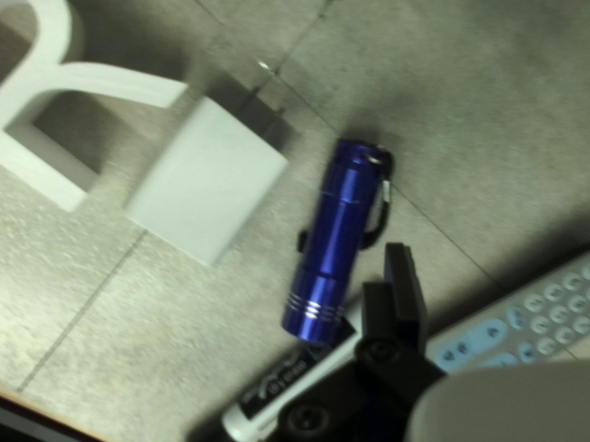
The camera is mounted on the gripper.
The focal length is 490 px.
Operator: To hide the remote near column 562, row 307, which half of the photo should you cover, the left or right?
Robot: right
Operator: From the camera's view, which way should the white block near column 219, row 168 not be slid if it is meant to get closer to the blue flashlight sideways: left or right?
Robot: left
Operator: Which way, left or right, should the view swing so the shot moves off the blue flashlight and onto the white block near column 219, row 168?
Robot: left
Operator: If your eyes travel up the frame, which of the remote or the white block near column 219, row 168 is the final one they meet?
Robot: the white block
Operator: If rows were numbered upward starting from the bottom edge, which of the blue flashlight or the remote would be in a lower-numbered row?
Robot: the remote
